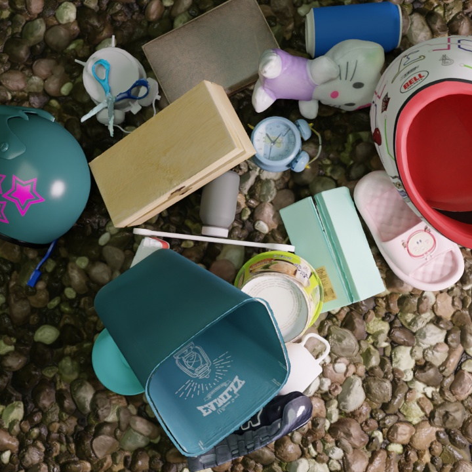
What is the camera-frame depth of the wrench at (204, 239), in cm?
100.5
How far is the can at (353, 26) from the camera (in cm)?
98.1
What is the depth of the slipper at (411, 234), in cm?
96.7
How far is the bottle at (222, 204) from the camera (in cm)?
99.7
